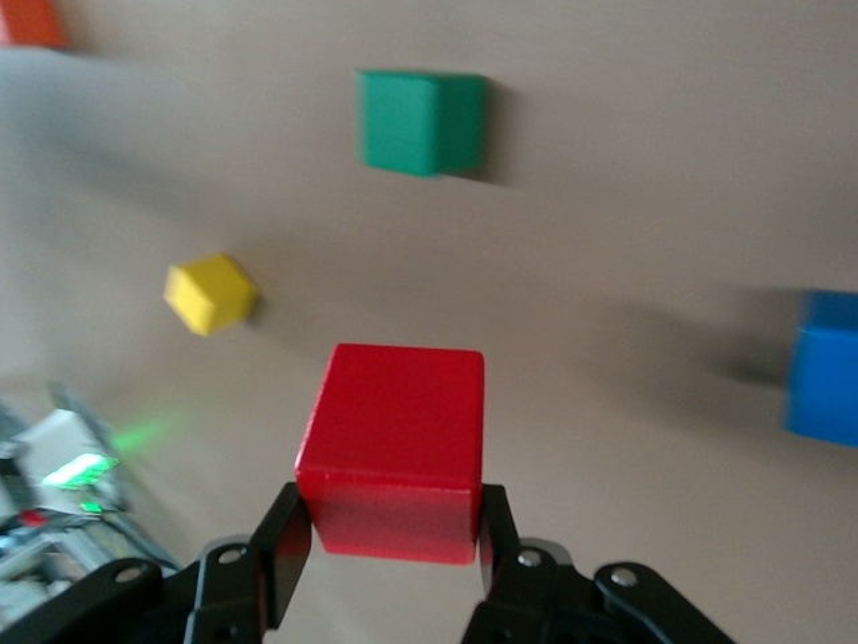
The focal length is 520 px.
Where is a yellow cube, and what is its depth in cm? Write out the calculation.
Position in the image: (209, 294)
Edges: (179, 316), (239, 267)
Size in pixels = sqrt((239 - 179)^2 + (316 - 267)^2) = 77 px
Physical size ≈ 7.0 cm
Depth = focal length * physical size / size in pixels = 520 * 7.0 / 77 = 47.3 cm
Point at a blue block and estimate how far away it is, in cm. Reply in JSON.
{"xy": [823, 381], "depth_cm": 19.8}
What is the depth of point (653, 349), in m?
0.282
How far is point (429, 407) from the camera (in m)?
0.149
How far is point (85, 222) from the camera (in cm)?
63.5
